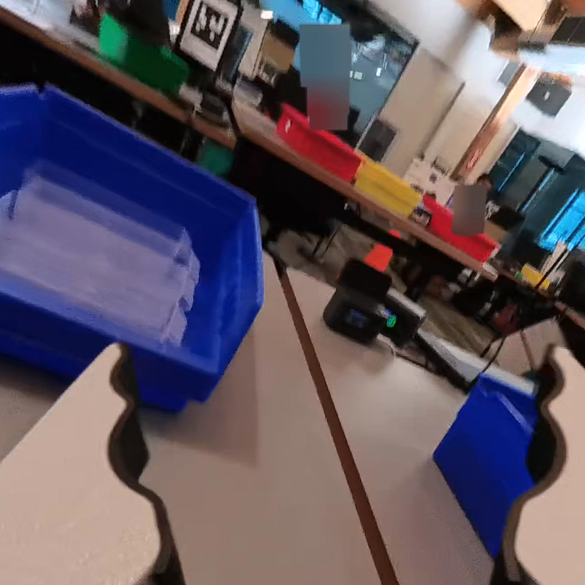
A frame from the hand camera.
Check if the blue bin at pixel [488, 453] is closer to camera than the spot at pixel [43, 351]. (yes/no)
No.

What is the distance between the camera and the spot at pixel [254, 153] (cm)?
195.3 cm.

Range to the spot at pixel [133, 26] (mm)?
2213 mm.

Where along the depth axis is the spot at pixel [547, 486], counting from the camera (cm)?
7.4 cm.

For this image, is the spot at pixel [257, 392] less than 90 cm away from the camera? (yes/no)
Yes.

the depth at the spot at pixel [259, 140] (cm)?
180.6 cm.

